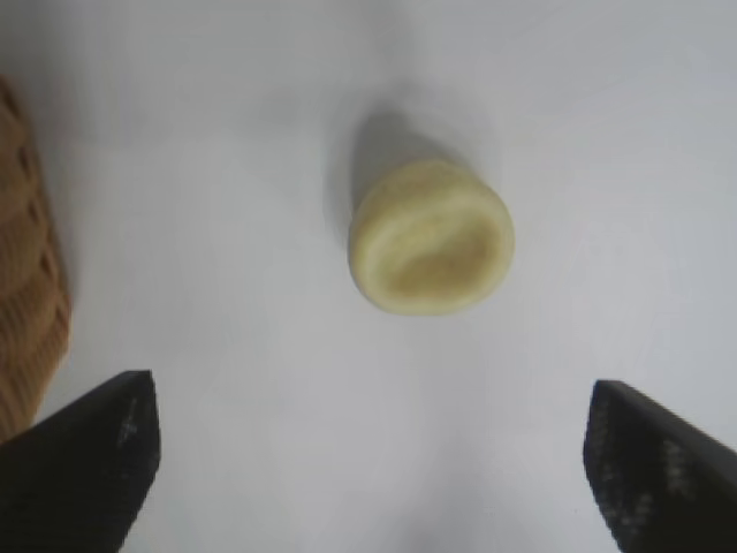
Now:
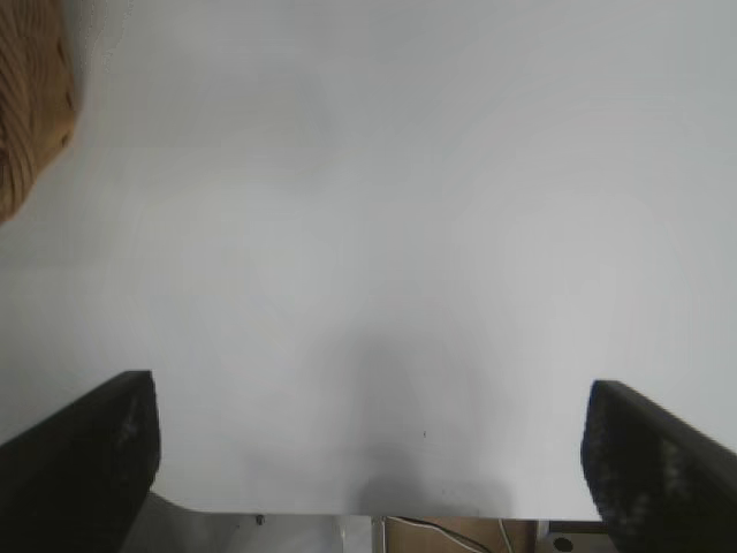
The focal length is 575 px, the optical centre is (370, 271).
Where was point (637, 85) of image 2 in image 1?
out of view
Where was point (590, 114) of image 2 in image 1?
[709, 341]
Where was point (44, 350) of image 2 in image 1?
out of view
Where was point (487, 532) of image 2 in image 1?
out of view
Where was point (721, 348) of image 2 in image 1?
out of view
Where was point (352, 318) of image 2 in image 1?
[403, 519]
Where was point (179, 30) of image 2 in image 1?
[209, 236]
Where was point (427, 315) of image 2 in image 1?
[489, 520]
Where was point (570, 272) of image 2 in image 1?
hidden
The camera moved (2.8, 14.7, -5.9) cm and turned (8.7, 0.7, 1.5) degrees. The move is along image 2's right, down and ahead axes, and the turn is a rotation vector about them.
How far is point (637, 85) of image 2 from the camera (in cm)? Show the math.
Match in image 1: out of view, so can't triangulate
Depth by eye ≈ 30.0 cm
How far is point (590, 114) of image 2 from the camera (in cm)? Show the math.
Match in image 1: (709, 341)
Lens distortion: small
Without the rotation = (709, 341) rotated by (-8.7, -0.7, -1.5) degrees = (712, 422)
Disparity in y = 422 - 114 = 308 px
Pixels from centre = 422 - 271 = 151 px
Depth = (focal length × move down - pixels from centre × move ahead) / disparity = (575 × 14.7 - 151 × (-5.9)) / 308 = (8452.5 - (-890.9)) / 308 = 9343.4 / 308 = 30.3 cm
